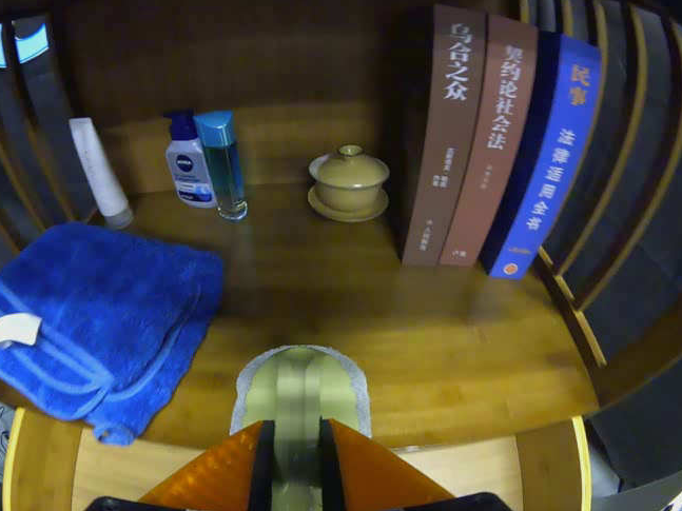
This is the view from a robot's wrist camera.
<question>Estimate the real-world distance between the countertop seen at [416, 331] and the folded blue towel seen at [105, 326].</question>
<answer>About 9.2in.</answer>
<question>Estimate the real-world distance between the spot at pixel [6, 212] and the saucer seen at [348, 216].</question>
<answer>About 13.9in.</answer>
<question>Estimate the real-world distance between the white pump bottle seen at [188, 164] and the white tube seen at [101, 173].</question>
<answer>About 4.0in.</answer>
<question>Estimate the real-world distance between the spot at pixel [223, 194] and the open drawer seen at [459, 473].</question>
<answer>About 16.3in.</answer>
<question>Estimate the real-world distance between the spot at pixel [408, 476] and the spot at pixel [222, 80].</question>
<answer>About 16.1in.</answer>
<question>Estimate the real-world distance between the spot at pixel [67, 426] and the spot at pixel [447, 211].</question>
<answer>About 17.4in.</answer>
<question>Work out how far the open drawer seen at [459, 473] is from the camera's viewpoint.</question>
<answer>About 10.3in.</answer>
